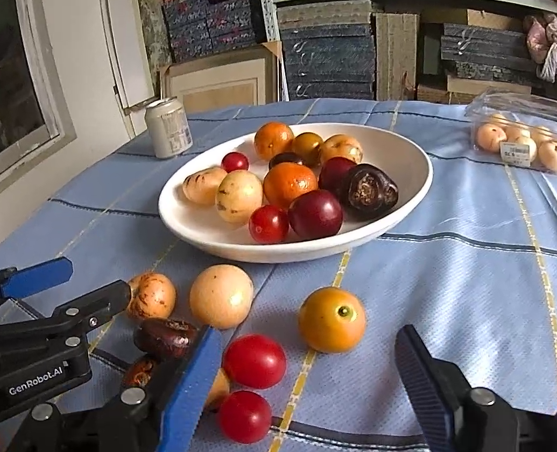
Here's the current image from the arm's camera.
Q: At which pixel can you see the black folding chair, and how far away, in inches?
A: no black folding chair in view
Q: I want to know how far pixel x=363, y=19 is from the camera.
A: around 43.3 inches
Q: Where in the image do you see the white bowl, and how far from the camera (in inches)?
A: x=412, y=196, 9.4 inches
